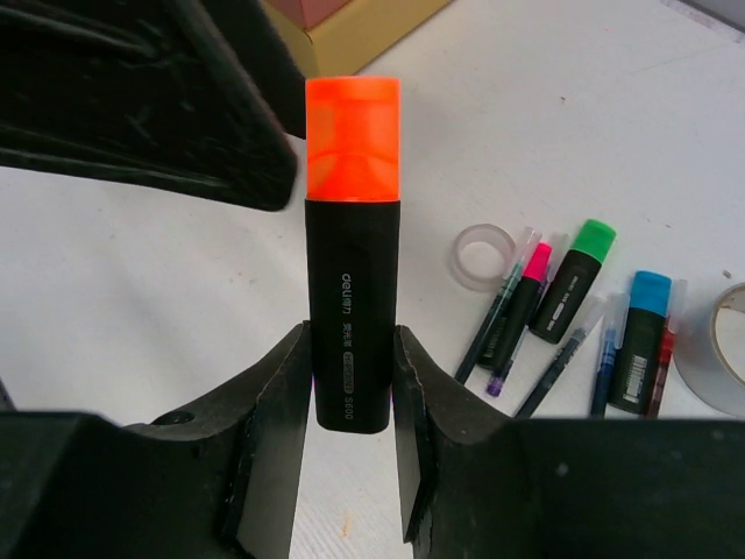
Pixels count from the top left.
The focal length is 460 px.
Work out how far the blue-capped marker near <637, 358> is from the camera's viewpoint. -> Around 31.8 cm.
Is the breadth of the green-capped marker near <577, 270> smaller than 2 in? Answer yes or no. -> Yes.
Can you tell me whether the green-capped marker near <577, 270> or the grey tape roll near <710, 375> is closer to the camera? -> Going with the grey tape roll.
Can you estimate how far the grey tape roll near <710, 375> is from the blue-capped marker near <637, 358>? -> Approximately 4.3 cm.
